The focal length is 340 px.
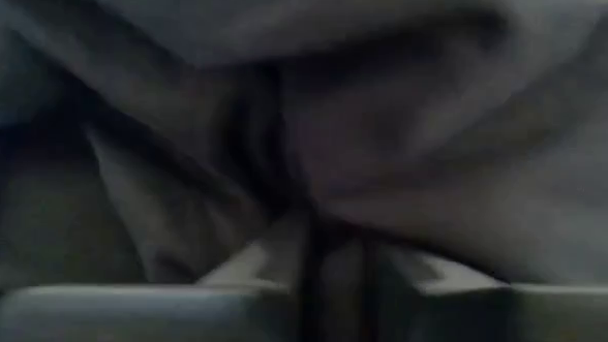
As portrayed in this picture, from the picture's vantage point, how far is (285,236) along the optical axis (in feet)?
0.254

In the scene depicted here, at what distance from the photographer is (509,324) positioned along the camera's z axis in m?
0.038

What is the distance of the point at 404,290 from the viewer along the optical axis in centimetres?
6.4

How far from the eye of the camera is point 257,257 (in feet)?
0.220

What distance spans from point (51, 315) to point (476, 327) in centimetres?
5.0

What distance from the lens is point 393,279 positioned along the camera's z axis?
70 mm

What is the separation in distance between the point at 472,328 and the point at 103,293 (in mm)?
44

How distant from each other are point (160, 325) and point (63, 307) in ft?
0.034

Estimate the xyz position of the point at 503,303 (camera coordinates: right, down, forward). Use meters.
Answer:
(0.023, 0.015, 0.038)

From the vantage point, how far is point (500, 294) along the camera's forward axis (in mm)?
39

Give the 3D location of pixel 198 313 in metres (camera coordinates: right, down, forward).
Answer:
(-0.011, 0.015, 0.035)

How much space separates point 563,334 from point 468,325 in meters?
0.011

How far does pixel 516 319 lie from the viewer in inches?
1.44

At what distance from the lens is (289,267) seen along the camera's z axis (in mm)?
64

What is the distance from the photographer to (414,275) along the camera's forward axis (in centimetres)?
6.2

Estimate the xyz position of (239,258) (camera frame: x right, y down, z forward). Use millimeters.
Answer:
(-13, 18, 67)
